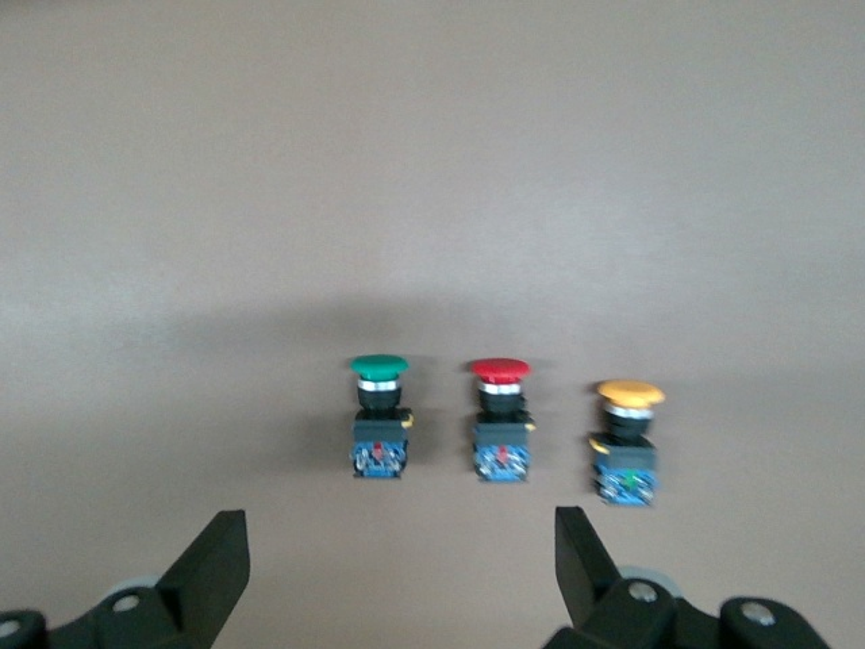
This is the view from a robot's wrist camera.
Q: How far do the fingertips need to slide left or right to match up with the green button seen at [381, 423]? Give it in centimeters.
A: left: 2.2
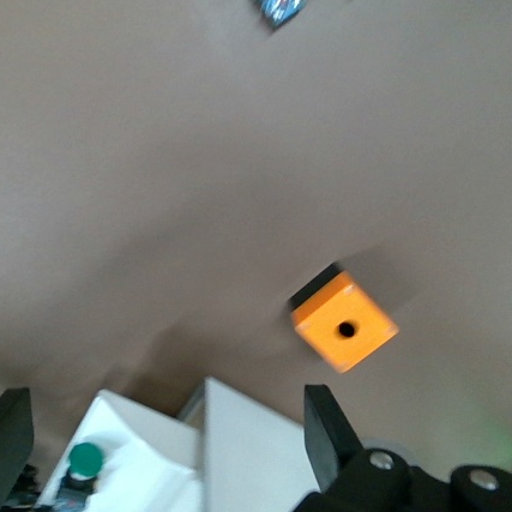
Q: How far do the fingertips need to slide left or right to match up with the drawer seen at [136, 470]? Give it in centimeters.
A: left: 5.6
